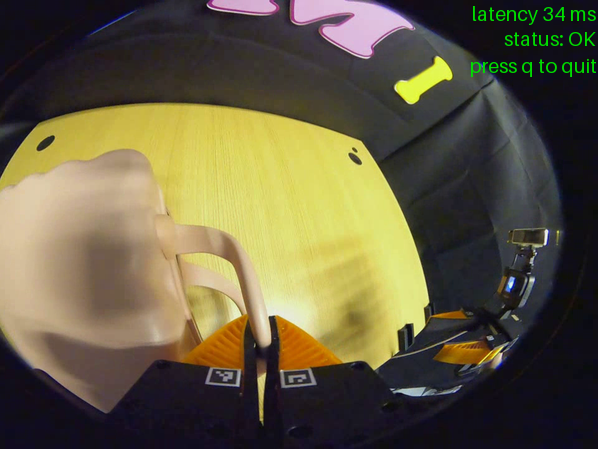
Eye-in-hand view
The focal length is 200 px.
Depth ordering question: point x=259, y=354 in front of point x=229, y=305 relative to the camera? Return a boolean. true
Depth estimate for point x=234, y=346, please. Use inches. approx. 3.3 in
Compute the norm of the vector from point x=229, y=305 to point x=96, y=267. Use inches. approx. 7.3 in
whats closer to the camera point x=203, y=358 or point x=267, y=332 point x=203, y=358
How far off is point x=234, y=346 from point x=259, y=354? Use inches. approx. 0.6 in
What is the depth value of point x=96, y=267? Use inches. approx. 2.7 in
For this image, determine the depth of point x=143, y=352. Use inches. approx. 2.7 in
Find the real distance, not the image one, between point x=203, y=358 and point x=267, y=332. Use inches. approx. 1.5 in
